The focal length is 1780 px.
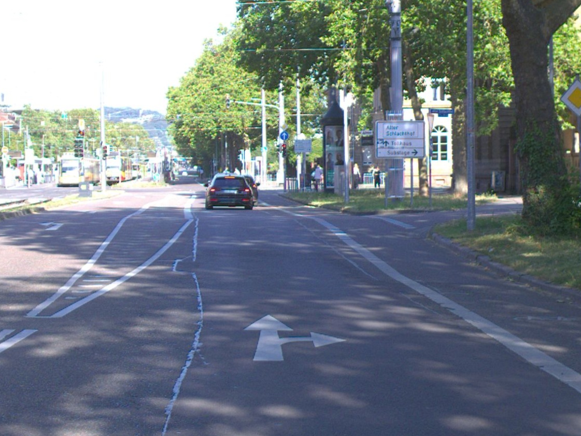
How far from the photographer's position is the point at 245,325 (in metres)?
18.1

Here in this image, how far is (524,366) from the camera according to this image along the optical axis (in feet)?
48.4

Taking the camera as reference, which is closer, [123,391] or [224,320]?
[123,391]

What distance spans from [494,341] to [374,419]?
6135mm

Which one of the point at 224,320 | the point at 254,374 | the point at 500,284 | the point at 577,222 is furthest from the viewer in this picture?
the point at 577,222

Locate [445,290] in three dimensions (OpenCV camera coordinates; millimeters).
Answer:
(2169, 1005, 24888)

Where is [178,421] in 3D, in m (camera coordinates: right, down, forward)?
(-0.71, 1.27, 11.16)

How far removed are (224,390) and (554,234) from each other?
21849mm

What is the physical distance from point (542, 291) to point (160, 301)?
6891mm

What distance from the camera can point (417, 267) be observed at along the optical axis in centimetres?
3041

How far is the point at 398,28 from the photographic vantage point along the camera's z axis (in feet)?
231

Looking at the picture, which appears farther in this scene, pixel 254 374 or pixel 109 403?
pixel 254 374

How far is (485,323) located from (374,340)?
2736 millimetres

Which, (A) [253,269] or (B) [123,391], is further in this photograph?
(A) [253,269]

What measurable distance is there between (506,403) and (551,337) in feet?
18.4

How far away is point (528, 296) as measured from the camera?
2413 cm

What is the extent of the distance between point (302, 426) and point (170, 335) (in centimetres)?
623

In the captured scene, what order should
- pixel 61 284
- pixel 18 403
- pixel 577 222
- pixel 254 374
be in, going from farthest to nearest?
1. pixel 577 222
2. pixel 61 284
3. pixel 254 374
4. pixel 18 403

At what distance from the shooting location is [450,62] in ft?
252

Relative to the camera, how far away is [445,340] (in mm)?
16896

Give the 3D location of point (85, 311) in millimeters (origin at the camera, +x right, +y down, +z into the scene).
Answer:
(-2227, 1009, 19299)

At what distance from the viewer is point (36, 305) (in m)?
20.0

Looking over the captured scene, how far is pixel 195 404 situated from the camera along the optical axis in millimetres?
11951
